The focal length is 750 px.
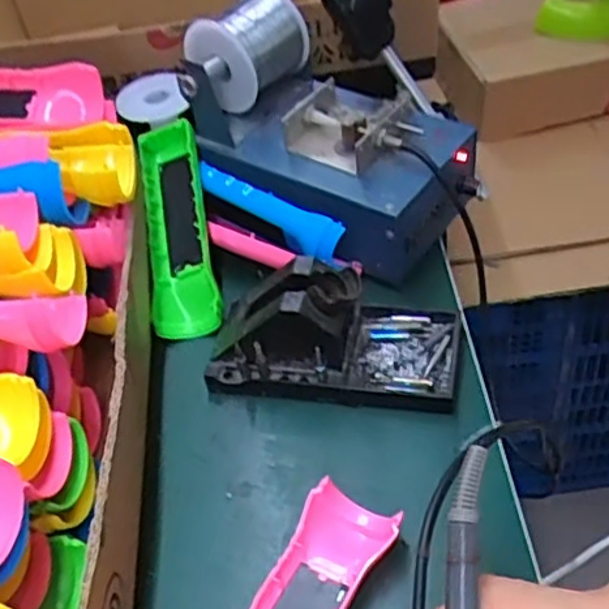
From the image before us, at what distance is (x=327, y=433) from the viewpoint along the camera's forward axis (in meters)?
0.466

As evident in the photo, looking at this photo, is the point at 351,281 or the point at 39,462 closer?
the point at 39,462

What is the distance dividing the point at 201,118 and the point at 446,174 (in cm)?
18.3

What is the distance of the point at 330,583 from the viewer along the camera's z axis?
0.380 m

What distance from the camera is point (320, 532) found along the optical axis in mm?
397

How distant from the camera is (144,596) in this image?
15.75 inches

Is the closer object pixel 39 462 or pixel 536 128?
pixel 39 462

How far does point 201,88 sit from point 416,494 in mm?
313

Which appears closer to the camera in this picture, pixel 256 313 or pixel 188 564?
pixel 188 564

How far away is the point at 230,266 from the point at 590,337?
1.809 feet

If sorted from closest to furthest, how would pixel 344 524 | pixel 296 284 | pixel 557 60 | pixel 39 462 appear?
1. pixel 39 462
2. pixel 344 524
3. pixel 296 284
4. pixel 557 60

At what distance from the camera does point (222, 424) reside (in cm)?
47.8

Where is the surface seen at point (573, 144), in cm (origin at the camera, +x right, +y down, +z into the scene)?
(33.2, -19.8, 92.8)

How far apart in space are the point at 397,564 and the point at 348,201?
0.237 metres

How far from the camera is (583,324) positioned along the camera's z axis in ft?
2.968

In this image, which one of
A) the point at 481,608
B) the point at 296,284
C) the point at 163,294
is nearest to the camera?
the point at 481,608

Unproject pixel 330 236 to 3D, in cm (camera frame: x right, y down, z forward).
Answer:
(1.8, -4.5, 50.9)

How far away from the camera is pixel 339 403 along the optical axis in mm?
474

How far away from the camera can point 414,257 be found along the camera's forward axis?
534 mm

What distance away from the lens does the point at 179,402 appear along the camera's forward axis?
493 millimetres

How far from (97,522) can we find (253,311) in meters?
0.182

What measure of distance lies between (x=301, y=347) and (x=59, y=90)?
248 millimetres

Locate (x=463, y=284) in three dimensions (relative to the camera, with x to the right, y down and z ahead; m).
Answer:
(0.178, -0.022, 0.832)
